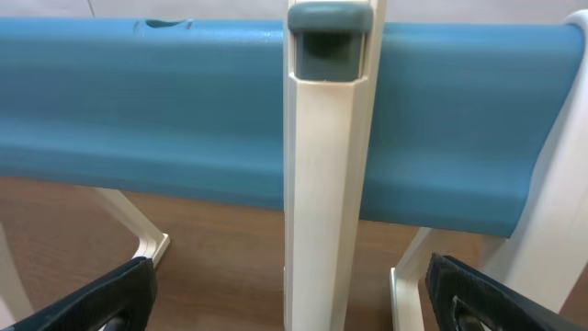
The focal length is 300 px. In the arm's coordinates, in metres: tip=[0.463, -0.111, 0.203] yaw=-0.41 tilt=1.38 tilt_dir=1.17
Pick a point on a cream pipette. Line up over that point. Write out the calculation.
Cream pipette: at (327, 184)
Going straight down, the gripper lands at: (294, 286)
Error right in the image: about 0.011 m
Error up in the image: about 0.011 m
Image right, in the arm's axes = (cos(yaw), sin(yaw)) = (cos(-0.41), sin(-0.41)) = (0.917, -0.399)
Image up, in the arm's axes = (-sin(yaw), cos(yaw)) = (0.399, 0.917)
Move = error right * image right + error up * image up = 0.011 * (0.917, -0.399) + 0.011 * (0.399, 0.917) = (0.014, 0.006) m
New position = tip + move = (0.463, -0.111) + (0.014, 0.006) = (0.477, -0.105) m
Distance to move = sqrt(0.014^2 + 0.006^2) = 0.015 m
Lined up before moving (within 0.02 m)? 0.015 < 0.02, so yes
